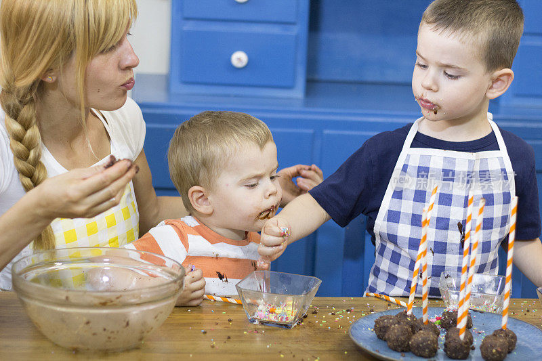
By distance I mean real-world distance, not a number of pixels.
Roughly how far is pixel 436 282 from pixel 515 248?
23 centimetres

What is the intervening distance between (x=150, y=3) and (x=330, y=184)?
1488 mm

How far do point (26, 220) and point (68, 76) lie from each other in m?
0.42

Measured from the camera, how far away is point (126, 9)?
1.22m

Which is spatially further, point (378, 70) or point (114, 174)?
point (378, 70)

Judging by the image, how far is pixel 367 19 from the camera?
2623 mm

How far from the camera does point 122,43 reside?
1.25m

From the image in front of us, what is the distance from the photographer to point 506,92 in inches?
87.6

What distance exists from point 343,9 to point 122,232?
164 cm

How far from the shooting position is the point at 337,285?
1982 mm

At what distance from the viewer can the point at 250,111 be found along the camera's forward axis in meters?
1.96

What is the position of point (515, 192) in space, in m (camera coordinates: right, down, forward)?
(0.57, 0.03, 1.38)

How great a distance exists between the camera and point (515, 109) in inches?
85.9

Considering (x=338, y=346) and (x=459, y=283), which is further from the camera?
(x=459, y=283)

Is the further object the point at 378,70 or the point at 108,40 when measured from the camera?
the point at 378,70

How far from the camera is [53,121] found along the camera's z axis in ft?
4.30

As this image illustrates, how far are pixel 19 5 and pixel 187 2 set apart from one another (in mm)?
1036

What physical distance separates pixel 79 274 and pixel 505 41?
1.01 meters

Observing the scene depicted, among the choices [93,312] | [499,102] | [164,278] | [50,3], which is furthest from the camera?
[499,102]

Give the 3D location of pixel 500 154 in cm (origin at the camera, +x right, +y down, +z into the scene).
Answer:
(54, -6, 138)

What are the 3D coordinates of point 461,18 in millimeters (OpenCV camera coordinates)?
(406, -345, 1253)

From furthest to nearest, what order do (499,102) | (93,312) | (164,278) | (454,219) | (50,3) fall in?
(499,102) > (454,219) > (50,3) > (164,278) > (93,312)

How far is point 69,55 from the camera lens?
1195mm
